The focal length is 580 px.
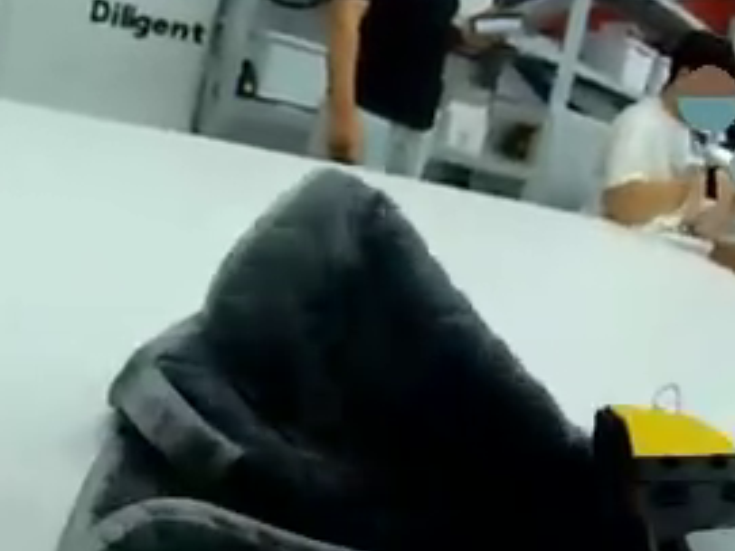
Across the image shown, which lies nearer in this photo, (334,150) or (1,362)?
(1,362)

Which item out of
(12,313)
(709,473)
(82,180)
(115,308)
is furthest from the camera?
(82,180)

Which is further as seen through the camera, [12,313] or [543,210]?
[543,210]

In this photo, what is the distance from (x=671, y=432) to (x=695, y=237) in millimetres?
1639

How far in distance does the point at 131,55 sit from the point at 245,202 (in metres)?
2.041

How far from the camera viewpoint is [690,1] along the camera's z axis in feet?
11.939

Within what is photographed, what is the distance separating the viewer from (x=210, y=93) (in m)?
2.306

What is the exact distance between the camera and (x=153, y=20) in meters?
2.232

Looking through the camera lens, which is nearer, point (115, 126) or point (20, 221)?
point (20, 221)

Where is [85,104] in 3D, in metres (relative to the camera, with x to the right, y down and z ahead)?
(-1.244, -0.734, 2.251)

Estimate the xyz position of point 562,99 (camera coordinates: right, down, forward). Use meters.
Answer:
(0.927, -0.769, 2.480)

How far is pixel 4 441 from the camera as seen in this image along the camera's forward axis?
0.654ft

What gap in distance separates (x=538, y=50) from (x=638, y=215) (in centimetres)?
136.1

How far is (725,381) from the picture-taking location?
50.7 cm

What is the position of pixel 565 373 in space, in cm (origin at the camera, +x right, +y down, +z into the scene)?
(16.1, 8.3, 44.6)

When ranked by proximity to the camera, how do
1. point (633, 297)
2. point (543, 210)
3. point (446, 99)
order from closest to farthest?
point (633, 297)
point (543, 210)
point (446, 99)

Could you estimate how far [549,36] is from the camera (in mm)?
3029

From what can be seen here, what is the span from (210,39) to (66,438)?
2503mm

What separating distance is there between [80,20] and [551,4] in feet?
8.444

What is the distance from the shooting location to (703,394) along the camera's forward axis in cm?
46.6

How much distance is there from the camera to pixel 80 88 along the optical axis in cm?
220.9

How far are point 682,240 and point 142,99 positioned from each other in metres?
2.217

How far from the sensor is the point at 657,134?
4.844 ft
